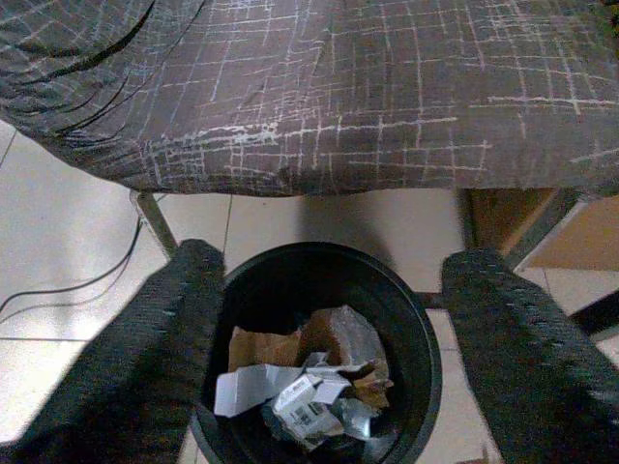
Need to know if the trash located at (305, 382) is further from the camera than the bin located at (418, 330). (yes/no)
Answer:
Yes
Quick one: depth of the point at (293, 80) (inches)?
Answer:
11.5
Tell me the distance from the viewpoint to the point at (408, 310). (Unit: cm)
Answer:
41.3
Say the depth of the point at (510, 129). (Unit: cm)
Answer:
25.2
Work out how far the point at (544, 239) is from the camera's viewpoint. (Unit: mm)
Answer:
406
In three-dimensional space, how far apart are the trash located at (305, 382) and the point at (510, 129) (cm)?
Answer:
37.7
